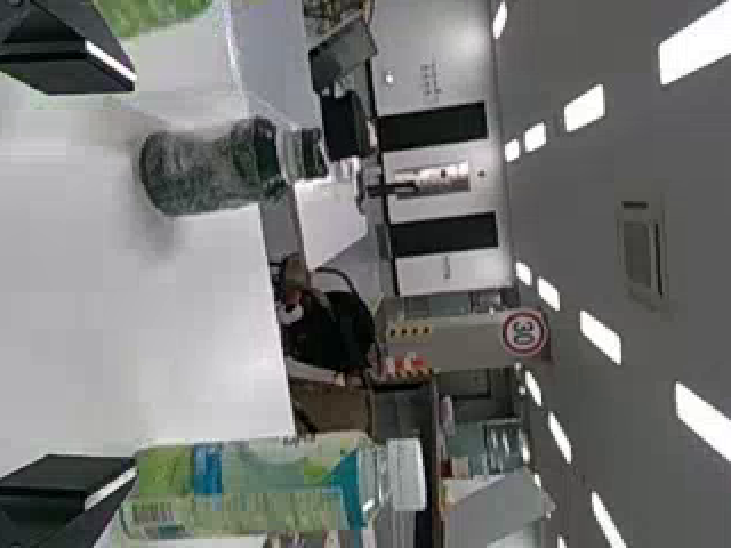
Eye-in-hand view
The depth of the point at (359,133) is 1554 millimetres.
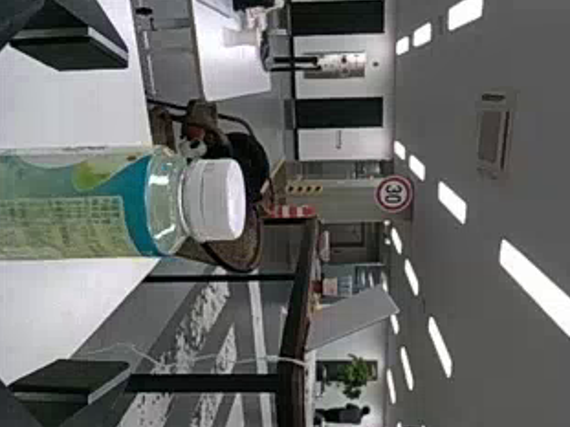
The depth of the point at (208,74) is 1128 millimetres.
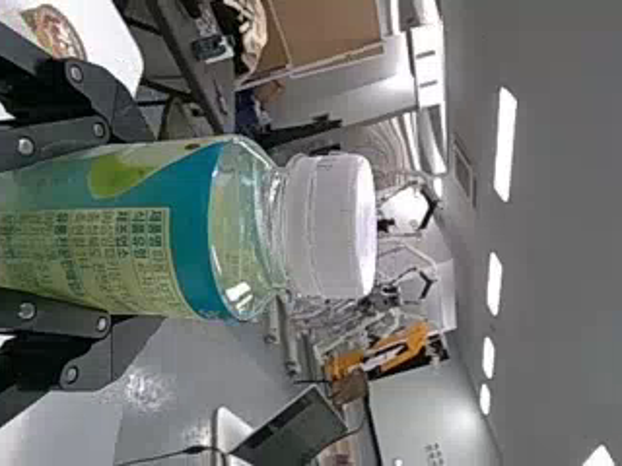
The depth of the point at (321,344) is 5427 millimetres.
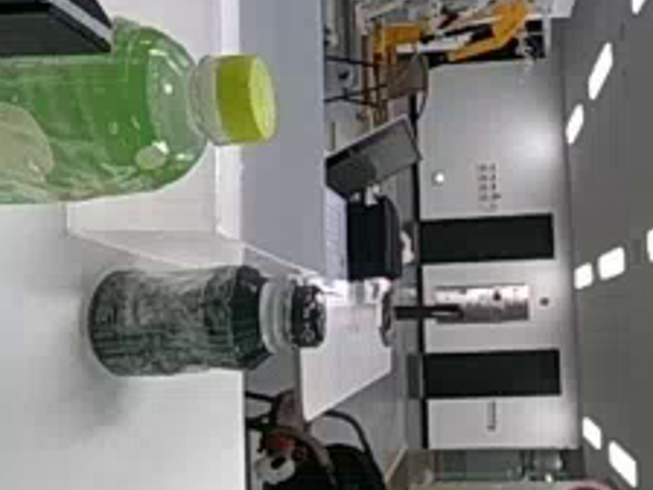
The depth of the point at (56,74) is 218 millimetres.
